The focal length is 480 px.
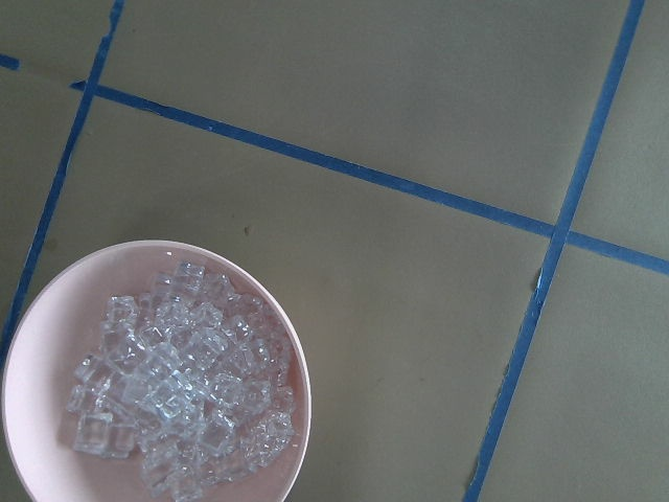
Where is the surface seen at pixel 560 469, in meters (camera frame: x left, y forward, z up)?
(-0.169, 0.362, -0.165)

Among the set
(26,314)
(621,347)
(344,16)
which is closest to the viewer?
(26,314)

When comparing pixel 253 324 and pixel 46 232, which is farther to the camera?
pixel 46 232

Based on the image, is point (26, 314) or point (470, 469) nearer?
point (26, 314)

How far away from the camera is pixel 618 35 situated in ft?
1.202

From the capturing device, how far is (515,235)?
371mm

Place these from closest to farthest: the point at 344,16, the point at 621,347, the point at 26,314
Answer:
the point at 26,314 → the point at 621,347 → the point at 344,16

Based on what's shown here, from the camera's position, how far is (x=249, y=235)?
0.395 meters

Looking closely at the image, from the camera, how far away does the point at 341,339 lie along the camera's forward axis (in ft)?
1.257

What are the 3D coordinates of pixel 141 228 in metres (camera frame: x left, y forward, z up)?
(0.162, 0.404, 0.018)

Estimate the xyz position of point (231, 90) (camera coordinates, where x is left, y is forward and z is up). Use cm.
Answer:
(8.6, 39.9, 13.1)

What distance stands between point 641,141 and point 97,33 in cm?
44.9

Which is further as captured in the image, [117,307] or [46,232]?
[46,232]

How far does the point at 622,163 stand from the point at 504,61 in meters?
0.118

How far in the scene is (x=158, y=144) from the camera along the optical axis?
405 millimetres

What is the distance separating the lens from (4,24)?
0.424 m

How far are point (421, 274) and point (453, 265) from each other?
0.082 ft

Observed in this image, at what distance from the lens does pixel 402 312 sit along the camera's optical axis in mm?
378

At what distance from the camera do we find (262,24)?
39.7 cm

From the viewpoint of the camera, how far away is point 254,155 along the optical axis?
39.5 centimetres

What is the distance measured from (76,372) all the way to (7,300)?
4.62 inches

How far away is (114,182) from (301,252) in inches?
6.73

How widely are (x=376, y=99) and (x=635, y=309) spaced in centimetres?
25.2
